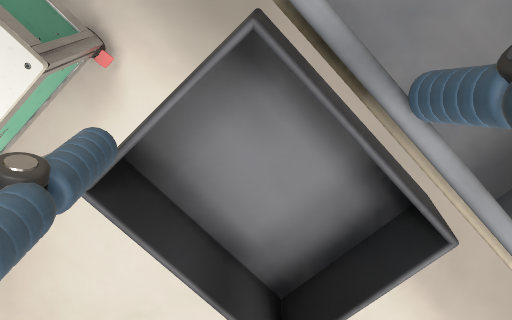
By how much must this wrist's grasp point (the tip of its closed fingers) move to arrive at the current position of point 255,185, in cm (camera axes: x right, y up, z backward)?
(-1.2, 0.1, -8.6)

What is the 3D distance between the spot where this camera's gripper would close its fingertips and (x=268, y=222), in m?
0.097

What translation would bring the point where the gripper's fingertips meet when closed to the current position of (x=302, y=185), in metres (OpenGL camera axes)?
(0.015, 0.001, -0.085)

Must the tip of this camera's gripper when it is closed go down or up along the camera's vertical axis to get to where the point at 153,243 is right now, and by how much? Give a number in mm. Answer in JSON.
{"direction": "down", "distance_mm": 26}

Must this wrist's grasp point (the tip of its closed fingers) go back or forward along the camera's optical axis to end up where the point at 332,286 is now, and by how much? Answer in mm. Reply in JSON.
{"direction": "forward", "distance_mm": 86}

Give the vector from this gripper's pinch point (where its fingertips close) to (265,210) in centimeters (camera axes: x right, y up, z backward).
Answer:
(-0.6, -1.4, -9.2)

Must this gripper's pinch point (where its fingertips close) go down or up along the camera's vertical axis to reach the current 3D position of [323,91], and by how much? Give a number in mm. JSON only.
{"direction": "up", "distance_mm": 43}

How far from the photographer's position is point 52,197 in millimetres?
120

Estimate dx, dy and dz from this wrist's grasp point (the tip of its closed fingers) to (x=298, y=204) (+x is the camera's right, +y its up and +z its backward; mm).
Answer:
(13, -10, -90)

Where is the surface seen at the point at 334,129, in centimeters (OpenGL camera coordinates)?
(4.1, 1.6, -23.8)

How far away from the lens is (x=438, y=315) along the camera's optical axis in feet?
4.156

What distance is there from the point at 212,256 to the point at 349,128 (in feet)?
0.374

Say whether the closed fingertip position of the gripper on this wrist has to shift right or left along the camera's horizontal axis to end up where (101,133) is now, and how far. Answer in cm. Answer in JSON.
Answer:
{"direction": "left", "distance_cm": 6.5}

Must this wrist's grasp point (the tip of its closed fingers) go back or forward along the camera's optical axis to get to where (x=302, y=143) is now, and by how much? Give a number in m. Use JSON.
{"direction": "forward", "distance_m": 0.075}

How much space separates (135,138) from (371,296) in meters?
0.136

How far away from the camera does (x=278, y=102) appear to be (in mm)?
233

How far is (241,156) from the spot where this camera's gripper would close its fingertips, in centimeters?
8.4

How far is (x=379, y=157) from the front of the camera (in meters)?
0.194

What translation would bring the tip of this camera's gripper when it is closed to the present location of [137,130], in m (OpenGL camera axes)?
(-0.063, 0.028, -0.029)

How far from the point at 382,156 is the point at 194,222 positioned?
0.120 meters
